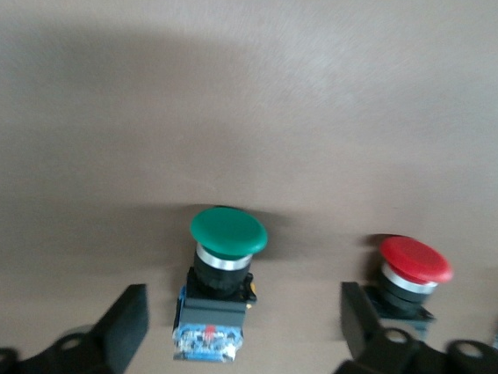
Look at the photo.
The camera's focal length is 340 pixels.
1. How much approach distance remains between the fingertips and the red-capped button at (x=412, y=264)?
0.7 inches
2. Estimate how far from the lens the green-capped button at (x=222, y=280) is.
A. 6.4 inches B. 14.2 inches C. 9.5 inches
A
3. How far is the green-capped button at (x=222, y=280) from the tool's pointing line, up or down, in the wrist camera image?
0.2 inches up
4. Would you need to slide right to line up with the green-capped button at (x=222, y=280)?
A. Yes B. No
B
